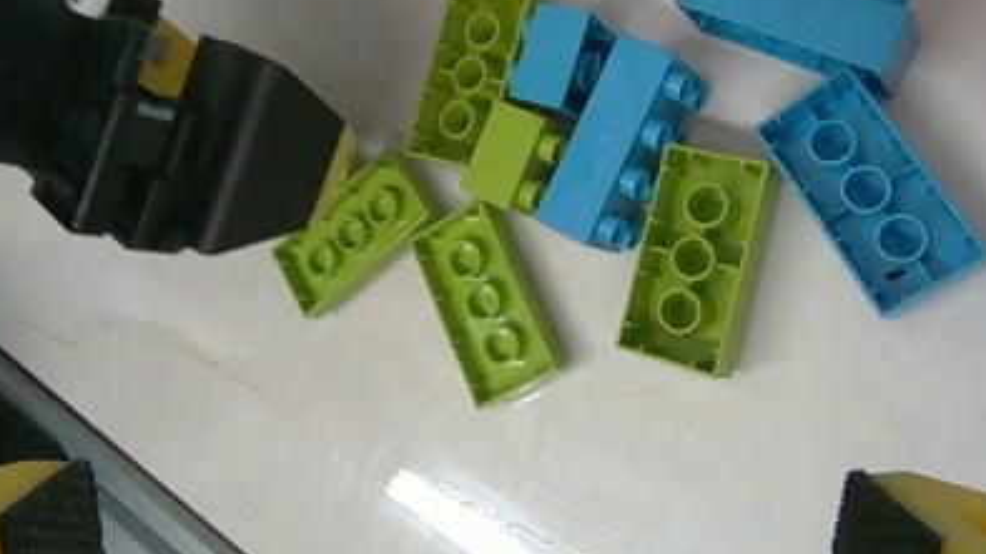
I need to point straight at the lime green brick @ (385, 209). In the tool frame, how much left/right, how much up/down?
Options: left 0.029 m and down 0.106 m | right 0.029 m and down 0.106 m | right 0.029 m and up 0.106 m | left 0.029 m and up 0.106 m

left 0.029 m and down 0.106 m

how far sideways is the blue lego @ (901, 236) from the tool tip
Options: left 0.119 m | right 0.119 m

right 0.119 m

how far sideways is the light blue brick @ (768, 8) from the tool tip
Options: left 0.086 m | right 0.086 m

right 0.086 m

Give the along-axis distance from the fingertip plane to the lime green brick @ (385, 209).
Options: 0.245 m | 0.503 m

0.245 m

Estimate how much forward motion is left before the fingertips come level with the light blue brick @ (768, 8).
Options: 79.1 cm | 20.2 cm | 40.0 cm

20.2 cm

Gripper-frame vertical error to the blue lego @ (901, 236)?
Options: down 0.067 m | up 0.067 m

down 0.067 m

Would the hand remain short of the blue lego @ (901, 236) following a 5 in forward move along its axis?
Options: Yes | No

Yes

